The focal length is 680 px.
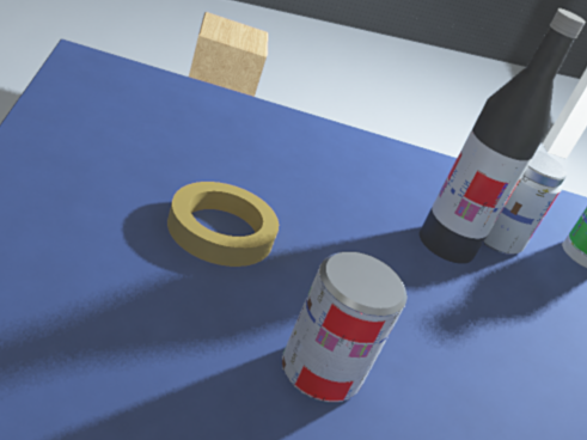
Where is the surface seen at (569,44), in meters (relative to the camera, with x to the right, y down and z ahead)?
(0.282, -0.179, 0.682)

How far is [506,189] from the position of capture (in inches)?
29.69

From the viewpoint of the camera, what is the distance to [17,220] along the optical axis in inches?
25.17

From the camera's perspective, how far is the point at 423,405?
59.9 cm

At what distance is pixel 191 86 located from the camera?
38.03 inches

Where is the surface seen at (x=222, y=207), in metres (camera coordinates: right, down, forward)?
(-0.074, -0.013, 0.746)

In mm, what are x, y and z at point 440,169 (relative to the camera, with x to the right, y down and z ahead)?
(220, -76, 1010)

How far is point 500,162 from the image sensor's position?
2.400 feet

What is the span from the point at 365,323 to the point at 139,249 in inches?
9.80

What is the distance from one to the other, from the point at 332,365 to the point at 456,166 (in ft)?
1.092

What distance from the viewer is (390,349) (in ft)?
2.122

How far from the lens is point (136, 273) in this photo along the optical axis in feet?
2.065

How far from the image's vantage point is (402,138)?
267.5 cm

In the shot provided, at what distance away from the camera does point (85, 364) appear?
531mm
